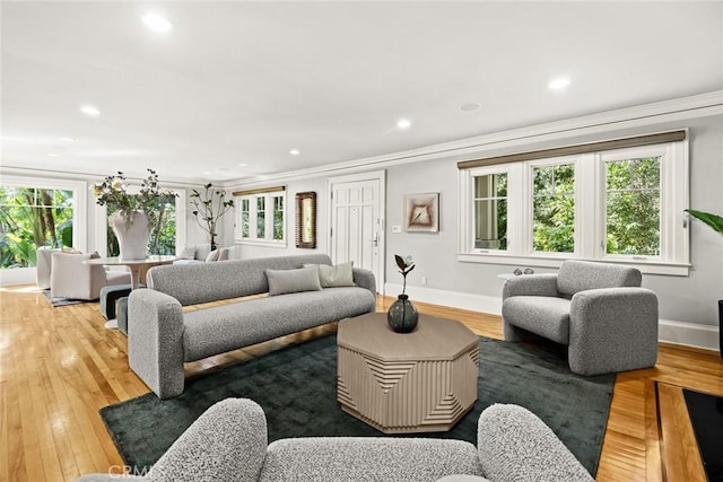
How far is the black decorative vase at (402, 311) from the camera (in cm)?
217.4
